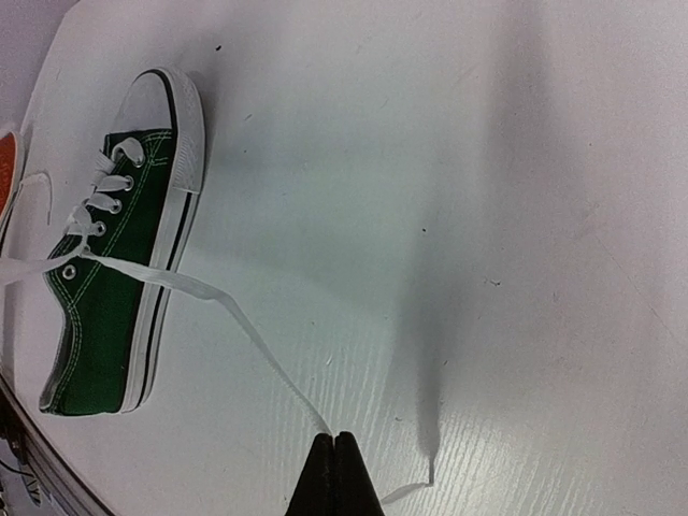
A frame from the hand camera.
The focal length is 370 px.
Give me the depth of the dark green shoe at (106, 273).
about 20.3 cm

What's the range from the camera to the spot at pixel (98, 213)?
about 20.2 cm

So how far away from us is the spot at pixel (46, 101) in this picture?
about 43.3 cm

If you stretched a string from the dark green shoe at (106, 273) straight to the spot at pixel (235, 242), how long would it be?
about 8.7 cm

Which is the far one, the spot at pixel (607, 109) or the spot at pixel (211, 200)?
the spot at pixel (211, 200)

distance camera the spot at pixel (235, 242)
about 21.4 cm

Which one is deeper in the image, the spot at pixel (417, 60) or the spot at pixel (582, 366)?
the spot at pixel (417, 60)

